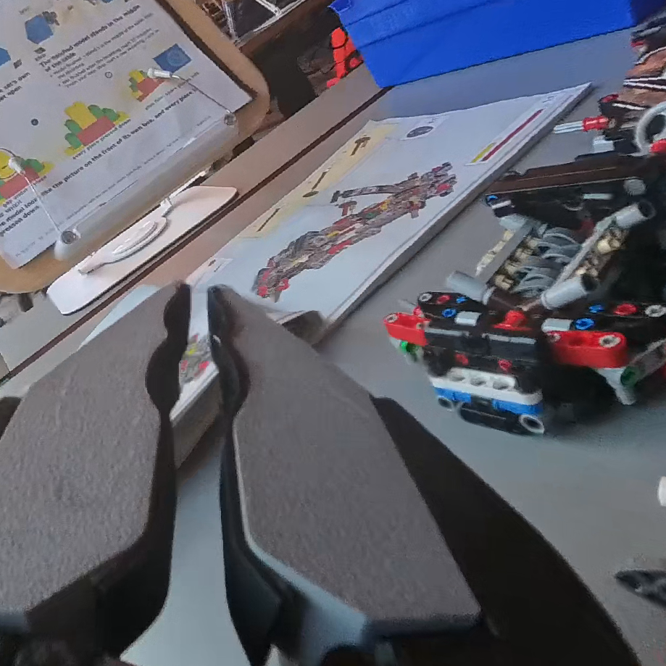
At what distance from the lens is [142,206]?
0.493 meters

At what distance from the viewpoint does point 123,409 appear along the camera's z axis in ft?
0.286

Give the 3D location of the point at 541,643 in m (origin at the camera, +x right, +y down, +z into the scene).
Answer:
(0.020, 0.033, 0.068)

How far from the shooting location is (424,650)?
0.212 feet

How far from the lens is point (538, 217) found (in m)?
0.251

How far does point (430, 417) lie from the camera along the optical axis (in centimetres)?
23.7

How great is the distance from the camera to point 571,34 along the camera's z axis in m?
0.510

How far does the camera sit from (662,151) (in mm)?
223

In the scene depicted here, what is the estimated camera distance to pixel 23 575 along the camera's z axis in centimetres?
6.1

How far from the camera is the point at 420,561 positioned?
0.074 metres
